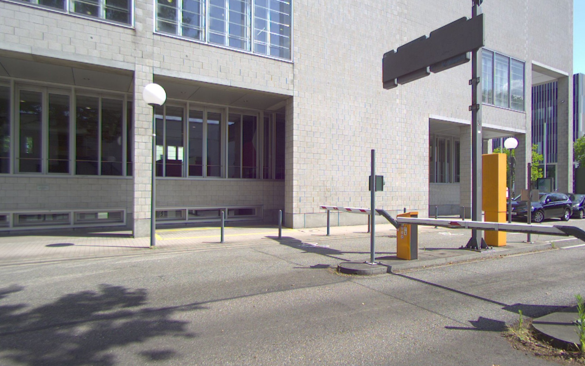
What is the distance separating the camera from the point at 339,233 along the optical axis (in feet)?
37.1

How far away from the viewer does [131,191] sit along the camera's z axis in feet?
34.4

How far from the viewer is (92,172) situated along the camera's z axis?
12399 millimetres

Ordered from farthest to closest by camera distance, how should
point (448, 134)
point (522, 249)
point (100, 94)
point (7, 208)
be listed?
point (448, 134) → point (100, 94) → point (7, 208) → point (522, 249)

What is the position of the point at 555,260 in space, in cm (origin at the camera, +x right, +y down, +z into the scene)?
(549, 155, 723)

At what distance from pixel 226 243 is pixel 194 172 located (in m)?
6.61

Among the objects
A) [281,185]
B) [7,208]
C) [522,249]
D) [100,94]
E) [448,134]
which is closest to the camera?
[522,249]

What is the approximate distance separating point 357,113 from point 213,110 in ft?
19.8

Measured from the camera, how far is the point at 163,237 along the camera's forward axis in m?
10.1

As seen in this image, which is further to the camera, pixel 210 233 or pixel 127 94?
pixel 127 94

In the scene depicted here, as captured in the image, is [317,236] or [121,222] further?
[121,222]

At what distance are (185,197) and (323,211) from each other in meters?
5.42

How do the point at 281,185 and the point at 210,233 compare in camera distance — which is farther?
the point at 281,185

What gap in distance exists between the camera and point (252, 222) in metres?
14.2

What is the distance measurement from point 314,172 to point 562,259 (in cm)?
801

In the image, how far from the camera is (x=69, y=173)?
11.6 m

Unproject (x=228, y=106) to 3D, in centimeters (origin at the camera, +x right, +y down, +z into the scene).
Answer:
(-273, -313, 1490)

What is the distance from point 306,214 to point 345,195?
2.00 meters

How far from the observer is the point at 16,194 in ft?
35.7

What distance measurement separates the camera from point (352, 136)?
14.4 m

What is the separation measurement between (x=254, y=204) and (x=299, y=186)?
9.42ft

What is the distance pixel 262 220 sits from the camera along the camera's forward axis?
14901 millimetres

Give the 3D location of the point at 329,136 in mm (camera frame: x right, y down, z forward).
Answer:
(1498, -1772, 13821)
